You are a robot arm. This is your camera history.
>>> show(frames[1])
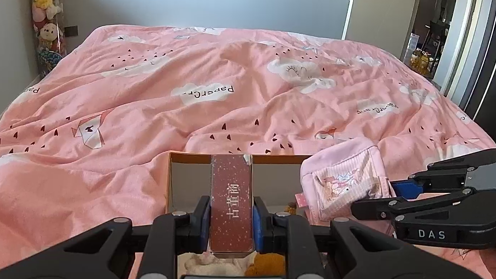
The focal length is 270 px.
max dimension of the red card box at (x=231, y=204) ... 5.1 centimeters
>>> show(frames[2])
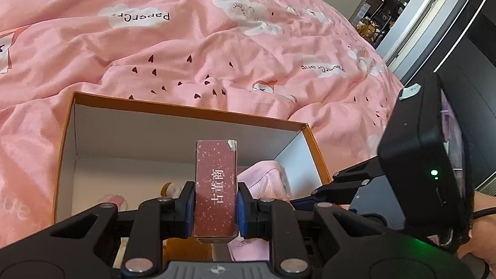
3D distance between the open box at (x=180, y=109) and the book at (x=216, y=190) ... 16.7 centimeters
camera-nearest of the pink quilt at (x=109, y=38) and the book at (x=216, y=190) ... the book
